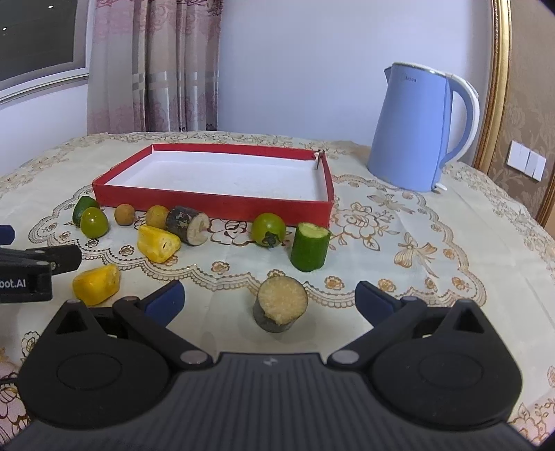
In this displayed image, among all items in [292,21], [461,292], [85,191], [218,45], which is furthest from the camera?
[218,45]

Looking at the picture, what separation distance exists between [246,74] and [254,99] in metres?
0.14

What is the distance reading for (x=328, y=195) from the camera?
1.031ft

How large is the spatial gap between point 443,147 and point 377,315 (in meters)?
0.42

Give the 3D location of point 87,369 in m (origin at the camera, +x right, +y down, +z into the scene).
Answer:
(-0.043, 0.036, 0.042)

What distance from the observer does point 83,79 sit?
75.7cm

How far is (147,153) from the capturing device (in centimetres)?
43.0

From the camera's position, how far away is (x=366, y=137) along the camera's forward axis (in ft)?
3.44

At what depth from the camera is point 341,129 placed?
3.539ft

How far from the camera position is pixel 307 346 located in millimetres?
170

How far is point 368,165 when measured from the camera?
48.5 cm

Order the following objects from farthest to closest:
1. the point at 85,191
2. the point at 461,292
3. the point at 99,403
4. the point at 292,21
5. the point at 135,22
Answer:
1. the point at 292,21
2. the point at 135,22
3. the point at 85,191
4. the point at 461,292
5. the point at 99,403

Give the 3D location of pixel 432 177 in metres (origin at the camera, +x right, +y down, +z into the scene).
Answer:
(0.307, -0.079, 0.412)

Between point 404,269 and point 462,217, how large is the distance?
219 mm

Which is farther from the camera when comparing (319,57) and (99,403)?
(319,57)

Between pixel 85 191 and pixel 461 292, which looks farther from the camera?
pixel 85 191

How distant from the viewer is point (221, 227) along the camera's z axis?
0.28 m

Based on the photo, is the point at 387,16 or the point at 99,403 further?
the point at 387,16

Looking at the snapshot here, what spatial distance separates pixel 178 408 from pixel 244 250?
217 mm

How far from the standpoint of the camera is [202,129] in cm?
116.2

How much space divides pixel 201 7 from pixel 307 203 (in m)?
1.16

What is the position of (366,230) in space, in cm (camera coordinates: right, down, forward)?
(11.6, 1.3, 29.6)

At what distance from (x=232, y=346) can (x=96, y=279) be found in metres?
0.12
